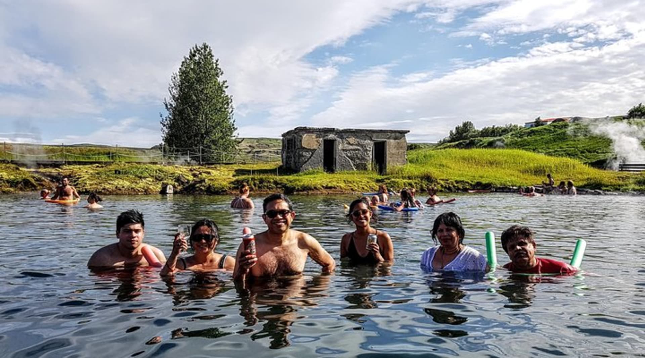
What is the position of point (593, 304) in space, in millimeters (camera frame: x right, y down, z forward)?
(3184, 1474, 6297)

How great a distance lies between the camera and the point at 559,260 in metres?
10.2

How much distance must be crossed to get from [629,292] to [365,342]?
4.20 m

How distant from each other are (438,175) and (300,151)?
9978mm

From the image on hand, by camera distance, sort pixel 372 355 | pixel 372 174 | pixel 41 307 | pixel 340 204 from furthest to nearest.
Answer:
pixel 372 174, pixel 340 204, pixel 41 307, pixel 372 355

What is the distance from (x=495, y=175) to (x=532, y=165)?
488 centimetres

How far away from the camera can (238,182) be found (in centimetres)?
3266

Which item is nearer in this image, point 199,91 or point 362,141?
point 362,141

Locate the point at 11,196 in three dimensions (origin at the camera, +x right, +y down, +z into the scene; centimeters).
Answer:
(-1603, 88, 2759)

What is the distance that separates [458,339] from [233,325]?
2167 mm

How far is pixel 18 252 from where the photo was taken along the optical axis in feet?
33.7

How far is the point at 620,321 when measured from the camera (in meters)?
5.53

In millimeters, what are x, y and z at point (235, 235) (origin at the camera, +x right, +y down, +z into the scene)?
(-2192, 1416, 13508)

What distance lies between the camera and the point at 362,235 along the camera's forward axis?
9.12 meters

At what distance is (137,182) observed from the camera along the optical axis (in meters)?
33.1

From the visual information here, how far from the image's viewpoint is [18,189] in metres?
31.3

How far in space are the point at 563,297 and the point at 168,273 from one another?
206 inches

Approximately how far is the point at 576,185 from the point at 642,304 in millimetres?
35350

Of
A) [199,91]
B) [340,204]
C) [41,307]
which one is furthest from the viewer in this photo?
[199,91]

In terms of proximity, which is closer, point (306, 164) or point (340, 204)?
point (340, 204)

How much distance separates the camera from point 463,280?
748cm

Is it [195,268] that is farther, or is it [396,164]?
[396,164]

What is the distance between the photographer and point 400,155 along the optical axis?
3966 centimetres
